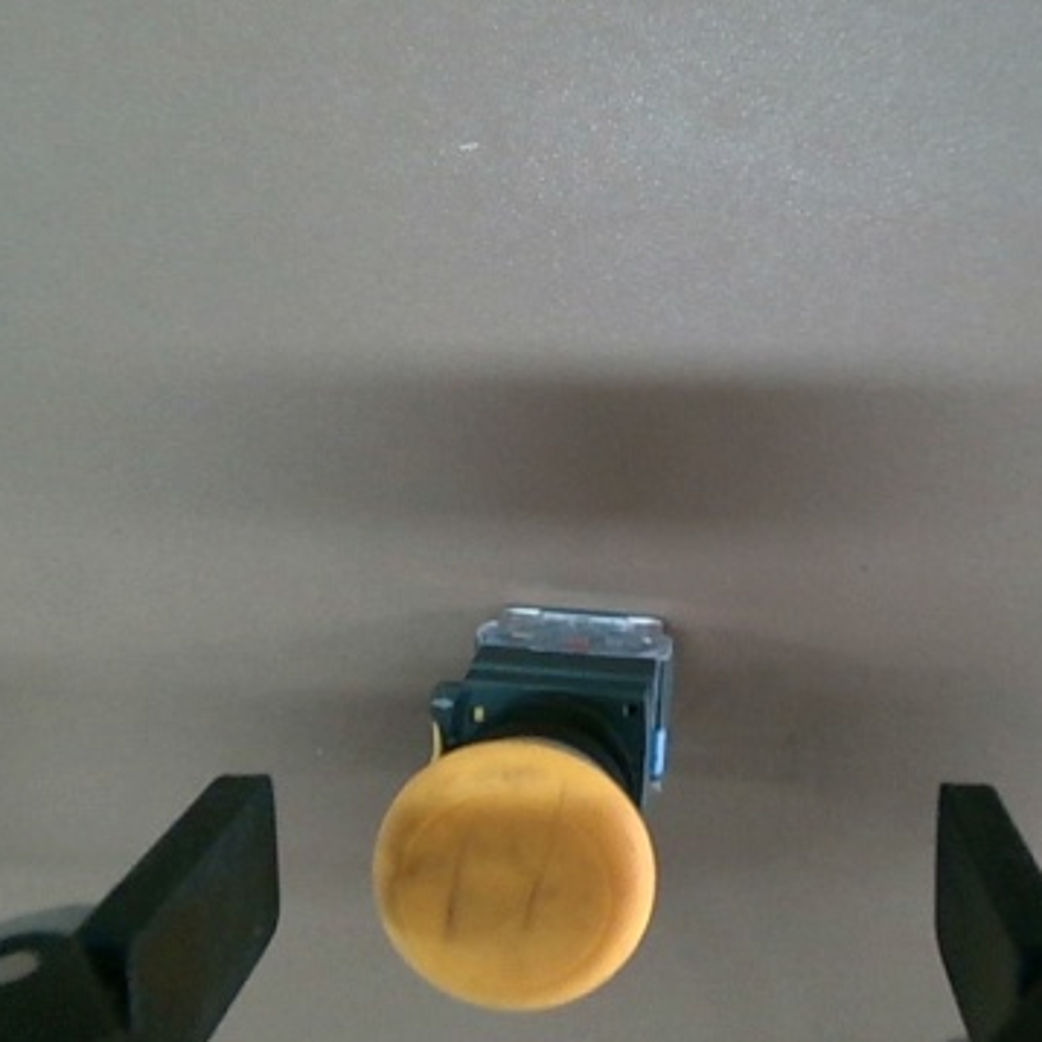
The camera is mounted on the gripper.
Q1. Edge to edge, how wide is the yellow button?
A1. About 3.7 cm

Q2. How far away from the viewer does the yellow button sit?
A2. About 14.8 cm

